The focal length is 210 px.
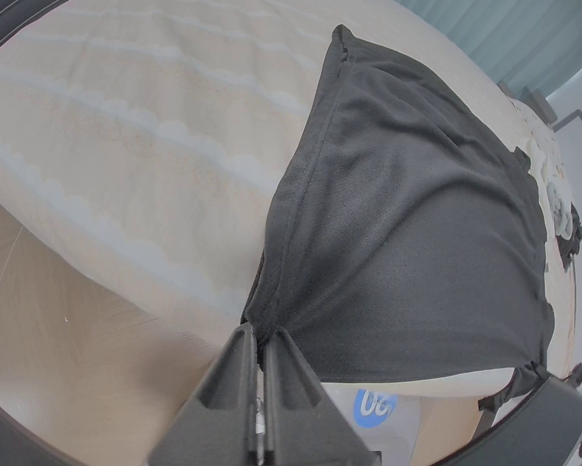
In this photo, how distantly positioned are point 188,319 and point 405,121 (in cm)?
23.2

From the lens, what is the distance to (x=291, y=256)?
11.8 cm

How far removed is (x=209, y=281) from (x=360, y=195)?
4.29 inches

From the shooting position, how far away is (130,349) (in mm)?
388

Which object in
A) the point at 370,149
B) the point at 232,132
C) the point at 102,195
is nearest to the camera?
the point at 102,195

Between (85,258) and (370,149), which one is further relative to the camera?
(370,149)

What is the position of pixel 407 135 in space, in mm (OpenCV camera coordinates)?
(108, -86, 168)

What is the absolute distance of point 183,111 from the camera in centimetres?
12.1

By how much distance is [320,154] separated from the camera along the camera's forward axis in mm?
136

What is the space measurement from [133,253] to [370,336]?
0.513 feet

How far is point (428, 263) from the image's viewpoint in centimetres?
14.9

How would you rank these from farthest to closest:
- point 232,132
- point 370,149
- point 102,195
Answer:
point 370,149, point 232,132, point 102,195

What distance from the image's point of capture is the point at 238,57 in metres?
0.153

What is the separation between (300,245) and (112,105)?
0.563ft

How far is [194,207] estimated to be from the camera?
111 mm

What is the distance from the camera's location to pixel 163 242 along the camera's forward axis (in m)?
0.102

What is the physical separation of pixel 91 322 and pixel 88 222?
0.528 meters

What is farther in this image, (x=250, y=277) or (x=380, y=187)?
(x=380, y=187)

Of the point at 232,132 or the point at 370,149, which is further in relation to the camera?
the point at 370,149

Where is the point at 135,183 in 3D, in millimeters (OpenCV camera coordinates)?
(-92, -30, 101)

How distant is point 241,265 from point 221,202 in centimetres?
3.8

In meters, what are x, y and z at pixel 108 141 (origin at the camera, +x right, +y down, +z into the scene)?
(-0.121, -0.061, 0.099)

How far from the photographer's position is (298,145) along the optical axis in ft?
0.470
